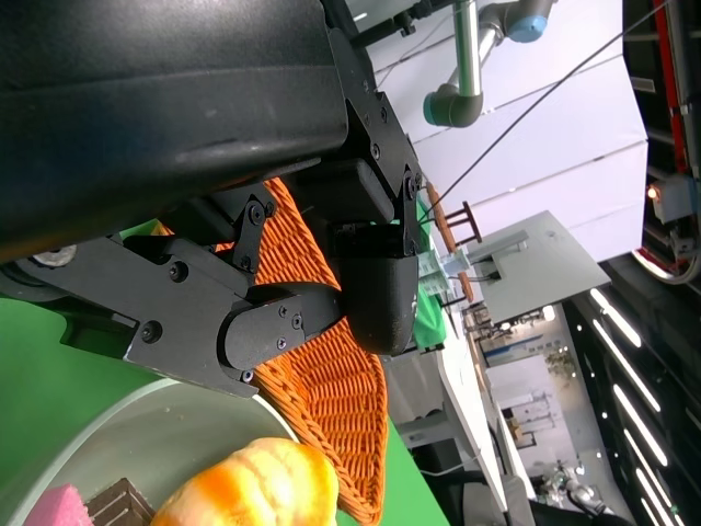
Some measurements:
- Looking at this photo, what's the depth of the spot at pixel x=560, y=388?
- Along the camera's viewing axis, the spot at pixel x=560, y=388 is 5.3m out.
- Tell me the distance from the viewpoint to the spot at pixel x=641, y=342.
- The distance from the camera to the spot at pixel x=641, y=342 is 4.9m.
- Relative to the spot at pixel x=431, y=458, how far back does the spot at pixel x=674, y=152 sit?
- The difference in camera distance, the spot at pixel x=674, y=152 minus the spot at pixel x=431, y=458, is 2.5m.
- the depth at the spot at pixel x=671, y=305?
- The range from the camera to the spot at pixel x=671, y=305 is 4.5m.
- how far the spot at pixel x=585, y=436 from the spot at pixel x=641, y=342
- Measured point to point, the spot at pixel x=585, y=436 and the spot at pixel x=641, y=342 are 1.3m apart.
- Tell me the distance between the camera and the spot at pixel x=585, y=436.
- The spot at pixel x=585, y=436 lies at roughly 5.2m from the camera.
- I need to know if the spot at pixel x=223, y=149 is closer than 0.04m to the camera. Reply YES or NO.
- NO
